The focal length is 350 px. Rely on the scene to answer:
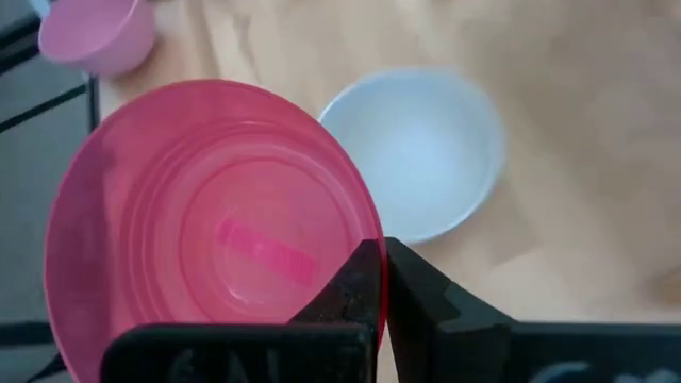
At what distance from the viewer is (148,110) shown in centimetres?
13.3

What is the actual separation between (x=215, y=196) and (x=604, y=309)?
287 millimetres

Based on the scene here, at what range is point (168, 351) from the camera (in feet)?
0.116

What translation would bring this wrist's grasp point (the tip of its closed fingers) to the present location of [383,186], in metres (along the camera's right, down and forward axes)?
(0.028, -0.025, 0.205)

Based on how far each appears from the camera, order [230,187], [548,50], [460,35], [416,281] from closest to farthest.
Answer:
1. [416,281]
2. [230,187]
3. [548,50]
4. [460,35]

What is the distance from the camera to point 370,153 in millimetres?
329

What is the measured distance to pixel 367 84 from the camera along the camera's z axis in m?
0.297

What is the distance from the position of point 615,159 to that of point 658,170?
30mm

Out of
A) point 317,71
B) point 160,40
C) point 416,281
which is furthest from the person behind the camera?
point 160,40

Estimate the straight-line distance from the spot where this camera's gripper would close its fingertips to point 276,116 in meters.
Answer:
0.064

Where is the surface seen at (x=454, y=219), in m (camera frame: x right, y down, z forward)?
(0.078, 0.018, 0.238)

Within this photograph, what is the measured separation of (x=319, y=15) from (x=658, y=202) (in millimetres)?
405

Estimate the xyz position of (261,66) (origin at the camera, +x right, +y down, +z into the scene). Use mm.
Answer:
(-103, -163, 438)

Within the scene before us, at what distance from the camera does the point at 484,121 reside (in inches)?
10.16

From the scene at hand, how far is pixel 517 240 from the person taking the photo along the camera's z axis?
0.288 m

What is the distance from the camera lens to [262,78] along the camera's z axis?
0.431 m

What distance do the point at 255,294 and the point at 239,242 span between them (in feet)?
0.076

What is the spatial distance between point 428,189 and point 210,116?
8.04 inches

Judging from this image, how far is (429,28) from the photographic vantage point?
0.389 metres

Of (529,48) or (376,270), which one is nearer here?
(376,270)

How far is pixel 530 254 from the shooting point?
0.924 ft

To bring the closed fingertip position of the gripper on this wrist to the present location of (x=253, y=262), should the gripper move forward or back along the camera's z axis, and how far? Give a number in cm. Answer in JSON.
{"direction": "forward", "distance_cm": 3.7}

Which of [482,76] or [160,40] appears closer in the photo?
[482,76]

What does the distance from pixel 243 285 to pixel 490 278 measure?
0.712 feet

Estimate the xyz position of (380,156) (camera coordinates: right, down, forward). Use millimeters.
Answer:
(37, -35, 326)

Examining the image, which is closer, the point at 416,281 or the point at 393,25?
the point at 416,281

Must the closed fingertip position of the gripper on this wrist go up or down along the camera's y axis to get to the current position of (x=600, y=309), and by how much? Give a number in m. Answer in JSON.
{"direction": "down", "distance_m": 0.068}
